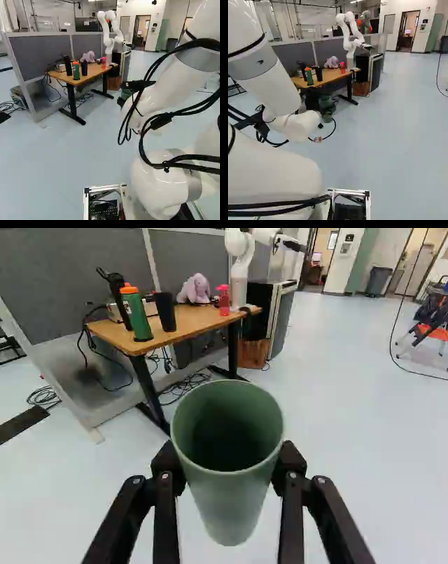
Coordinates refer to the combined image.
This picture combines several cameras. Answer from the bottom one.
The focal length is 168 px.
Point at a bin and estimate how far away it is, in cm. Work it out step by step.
Location: (378, 281)
Edges: (368, 279), (389, 285)
Span in the image = sqrt((389 - 368)**2 + (285 - 279)**2) = 22 px
Actual span ~ 72.9 cm
Distance = focal length * actual span / span in the image = 168 * 72.9 / 22 = 556.7 cm
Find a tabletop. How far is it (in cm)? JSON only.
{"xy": [184, 327], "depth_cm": 92.9}
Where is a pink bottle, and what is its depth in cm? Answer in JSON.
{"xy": [224, 301], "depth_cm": 106.1}
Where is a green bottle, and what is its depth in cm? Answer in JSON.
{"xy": [136, 316], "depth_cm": 71.0}
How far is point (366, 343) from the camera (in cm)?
259.5
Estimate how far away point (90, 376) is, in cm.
115.7
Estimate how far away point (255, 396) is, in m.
0.140
